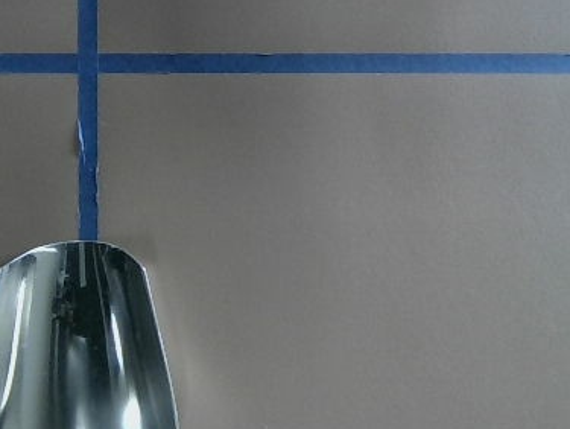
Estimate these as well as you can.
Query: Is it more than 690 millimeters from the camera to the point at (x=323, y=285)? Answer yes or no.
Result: no
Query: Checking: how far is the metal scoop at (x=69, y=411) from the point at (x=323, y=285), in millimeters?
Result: ~138 millimeters
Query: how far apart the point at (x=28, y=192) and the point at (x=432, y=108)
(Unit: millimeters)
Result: ~210 millimeters
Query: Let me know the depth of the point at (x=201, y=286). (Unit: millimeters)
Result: ~355 millimeters
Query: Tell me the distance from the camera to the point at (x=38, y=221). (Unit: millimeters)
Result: ~348 millimeters
